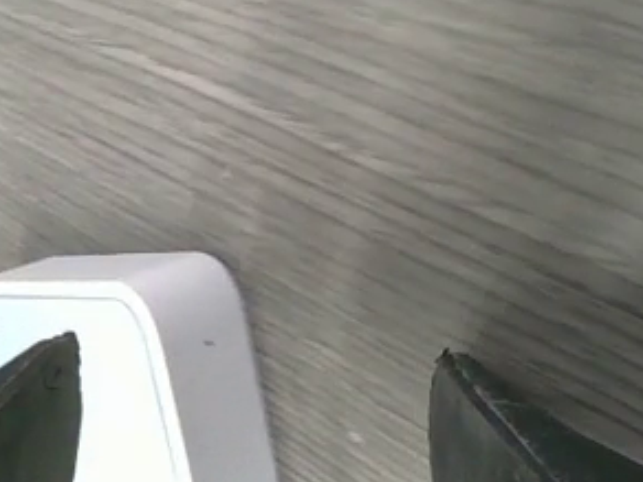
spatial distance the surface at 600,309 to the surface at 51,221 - 12.9 centimeters
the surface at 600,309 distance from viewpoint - 13.5 centimeters
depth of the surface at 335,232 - 16.2 centimeters
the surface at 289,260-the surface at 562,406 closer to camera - The surface at 562,406
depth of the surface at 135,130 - 18.8 centimeters
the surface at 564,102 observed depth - 13.1 centimeters
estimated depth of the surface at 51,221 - 21.5 centimeters
